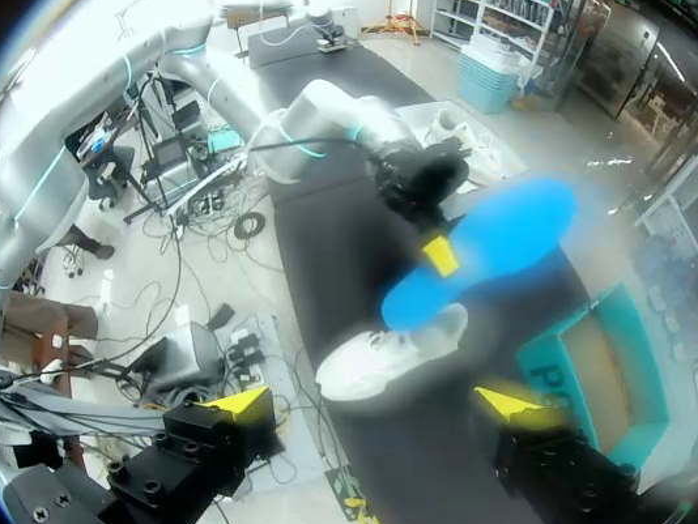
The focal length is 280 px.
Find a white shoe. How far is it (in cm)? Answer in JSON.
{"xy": [356, 373], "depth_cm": 43.1}
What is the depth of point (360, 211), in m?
0.655
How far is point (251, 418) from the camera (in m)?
0.086
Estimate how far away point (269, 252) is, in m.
1.472
